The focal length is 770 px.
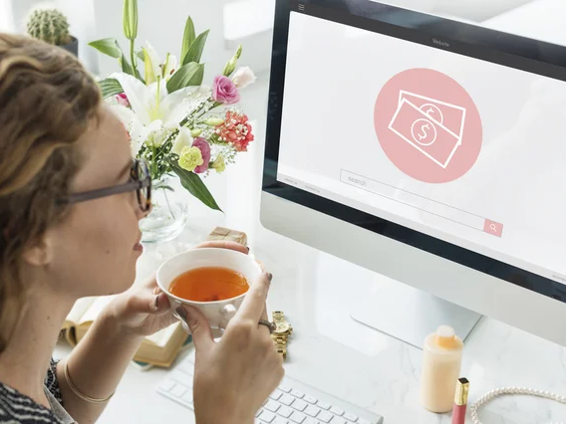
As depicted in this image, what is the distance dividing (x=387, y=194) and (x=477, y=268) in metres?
0.16

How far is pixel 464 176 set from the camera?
103 cm

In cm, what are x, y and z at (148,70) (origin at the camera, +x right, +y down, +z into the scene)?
(-22, -23, 128)

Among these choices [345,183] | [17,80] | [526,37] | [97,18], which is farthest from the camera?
[97,18]

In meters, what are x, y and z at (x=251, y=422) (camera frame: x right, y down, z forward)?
(-0.04, 0.24, 0.88)

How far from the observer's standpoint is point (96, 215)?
0.78m

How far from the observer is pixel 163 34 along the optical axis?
2.27 metres

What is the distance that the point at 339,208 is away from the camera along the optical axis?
3.86 ft

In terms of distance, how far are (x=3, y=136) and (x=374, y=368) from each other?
2.26 ft

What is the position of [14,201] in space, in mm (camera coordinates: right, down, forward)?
(-240, -9, 692)

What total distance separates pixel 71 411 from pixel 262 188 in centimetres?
46

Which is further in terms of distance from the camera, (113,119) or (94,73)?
(94,73)

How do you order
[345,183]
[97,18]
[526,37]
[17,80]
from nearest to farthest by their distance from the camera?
[17,80] < [526,37] < [345,183] < [97,18]

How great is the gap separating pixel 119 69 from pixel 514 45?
1.47 m

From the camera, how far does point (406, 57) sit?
1.03 metres

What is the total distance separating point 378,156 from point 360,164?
3 centimetres

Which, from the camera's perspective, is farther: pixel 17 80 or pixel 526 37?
pixel 526 37

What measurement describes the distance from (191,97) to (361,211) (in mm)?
344

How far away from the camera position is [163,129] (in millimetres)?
1235

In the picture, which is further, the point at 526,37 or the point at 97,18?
the point at 97,18

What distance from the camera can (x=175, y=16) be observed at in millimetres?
2279

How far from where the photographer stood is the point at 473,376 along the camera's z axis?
3.75ft

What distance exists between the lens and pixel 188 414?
42.1 inches
